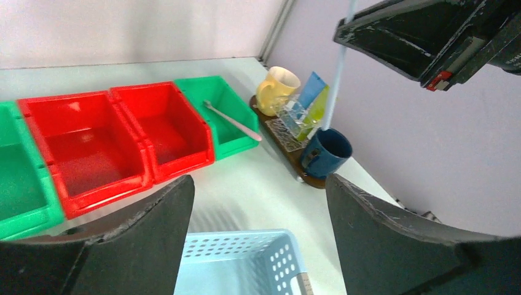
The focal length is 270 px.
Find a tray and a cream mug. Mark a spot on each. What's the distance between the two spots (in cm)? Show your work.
Tray: at (236, 262), depth ≈ 41.8 cm
Cream mug: at (279, 85), depth ≈ 59.5 cm
Offset across the image ≈ 33.2 cm
Depth offset = 59.5 - 41.8 = 17.7 cm
Total distance = √(offset across the image² + depth offset²) = √(33.2² + 17.7²) = 37.6 cm
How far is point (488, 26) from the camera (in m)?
0.18
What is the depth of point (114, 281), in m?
0.07
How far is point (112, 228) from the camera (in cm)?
7.5
